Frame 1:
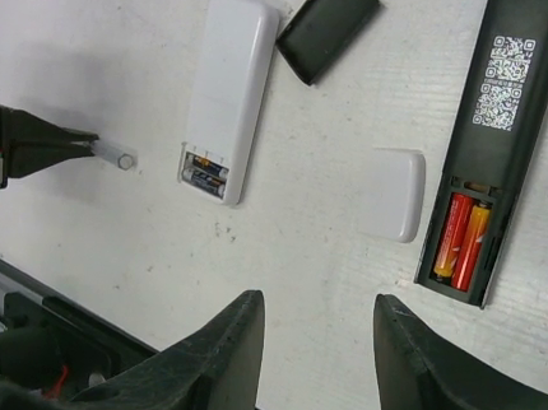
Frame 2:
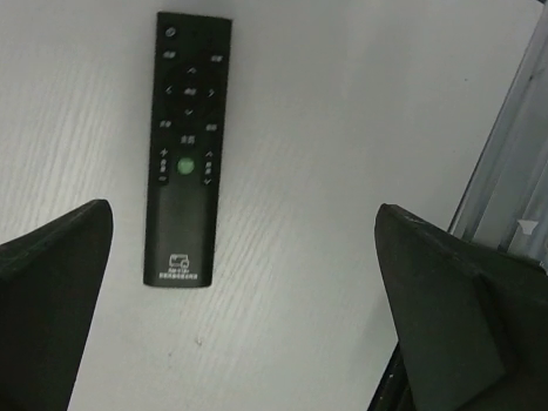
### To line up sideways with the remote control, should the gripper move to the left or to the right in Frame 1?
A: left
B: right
B

